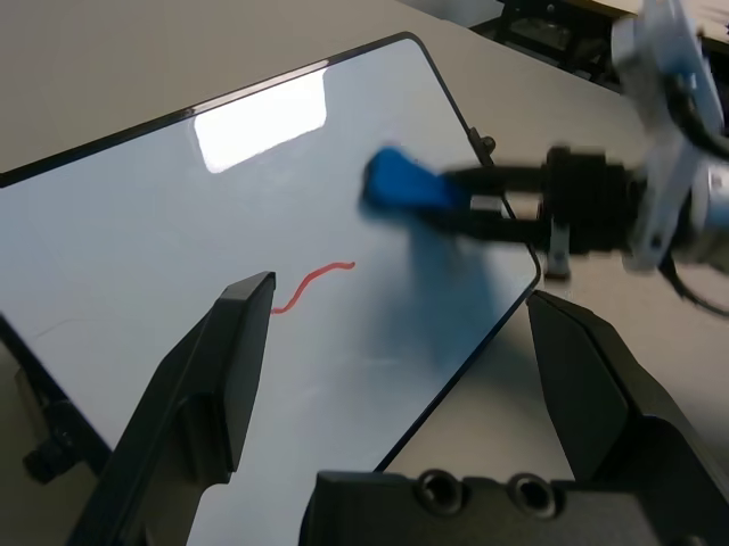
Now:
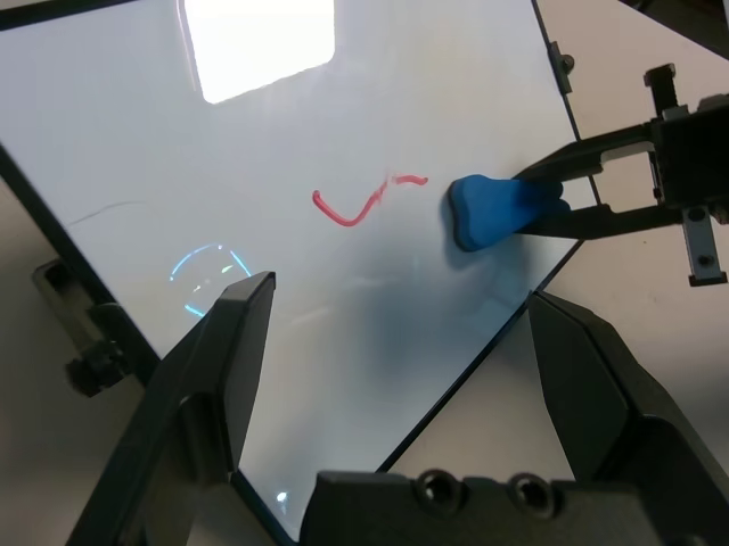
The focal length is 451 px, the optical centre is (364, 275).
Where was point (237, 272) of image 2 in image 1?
hidden
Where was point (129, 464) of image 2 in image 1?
on the gripper
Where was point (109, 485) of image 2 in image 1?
on the gripper
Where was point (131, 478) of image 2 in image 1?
on the gripper
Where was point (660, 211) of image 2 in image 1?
moved
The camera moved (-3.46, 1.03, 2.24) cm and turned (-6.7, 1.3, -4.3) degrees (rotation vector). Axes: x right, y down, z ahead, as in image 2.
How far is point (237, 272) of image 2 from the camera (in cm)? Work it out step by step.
In image 1: hidden, so can't triangulate
Depth by eye: about 17.5 cm
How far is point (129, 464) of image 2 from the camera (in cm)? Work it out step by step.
In image 1: it moves with the camera, so can't triangulate
Depth by eye: about 6.3 cm
